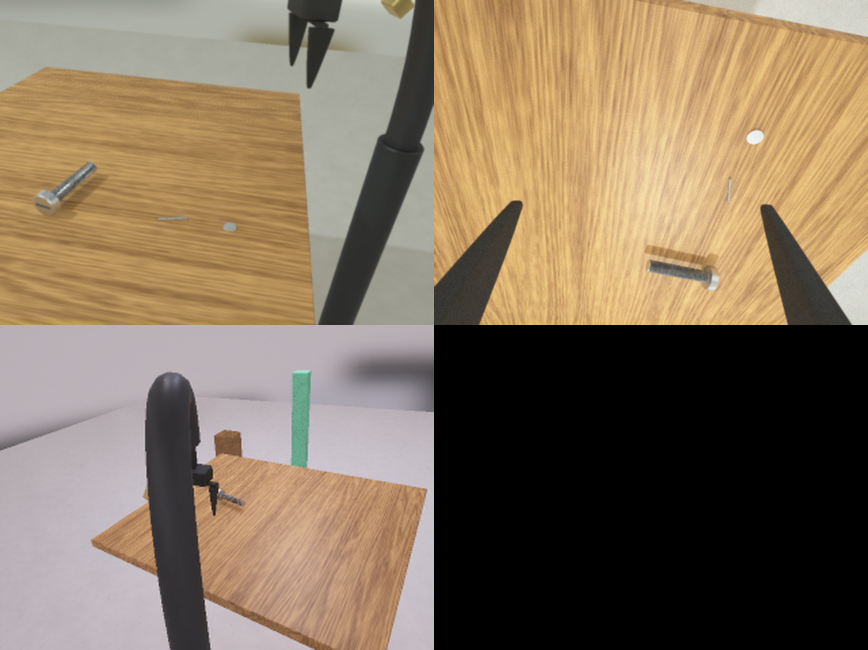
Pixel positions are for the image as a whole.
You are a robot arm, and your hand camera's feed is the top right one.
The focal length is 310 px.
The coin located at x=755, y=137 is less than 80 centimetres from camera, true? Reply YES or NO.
YES

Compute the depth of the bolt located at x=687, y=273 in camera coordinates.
49.2 centimetres

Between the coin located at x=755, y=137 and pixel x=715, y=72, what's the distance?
9.4 centimetres

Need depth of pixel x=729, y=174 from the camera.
38.8 centimetres

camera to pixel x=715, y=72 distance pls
30.2 centimetres

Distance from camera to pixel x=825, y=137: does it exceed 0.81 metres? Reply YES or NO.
NO

